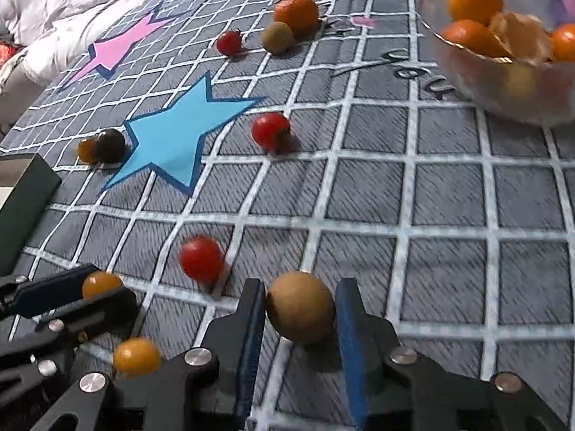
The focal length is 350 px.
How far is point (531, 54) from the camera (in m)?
0.137
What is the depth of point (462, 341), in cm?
11.3
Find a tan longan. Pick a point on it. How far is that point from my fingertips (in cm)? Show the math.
Where the fingertips would meet: at (301, 299), depth ≈ 12.9 cm
Tan longan: at (300, 306), depth ≈ 11.7 cm
Forward = object depth - fingertip depth = 11.7 - 12.9 = -1.2 cm
Right of the fingertips ≈ 0.0 cm
Down from the fingertips ≈ -0.1 cm
Total distance = sqrt(forward^2 + right^2 + down^2) = sqrt((-1.2)^2 + 0.0^2 + (-0.1)^2) = 1.2 cm
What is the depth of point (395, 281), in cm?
13.5
